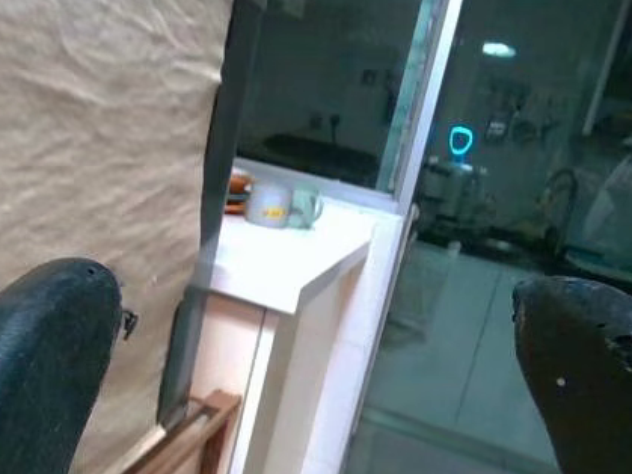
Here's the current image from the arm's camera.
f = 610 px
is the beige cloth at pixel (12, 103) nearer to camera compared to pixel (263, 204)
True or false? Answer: true
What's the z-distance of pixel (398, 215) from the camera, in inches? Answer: 45.5 inches
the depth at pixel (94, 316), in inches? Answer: 3.5 inches
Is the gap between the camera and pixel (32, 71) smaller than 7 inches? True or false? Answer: false
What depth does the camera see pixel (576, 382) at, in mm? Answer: 85 millimetres
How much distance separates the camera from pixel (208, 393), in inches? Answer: 30.1 inches
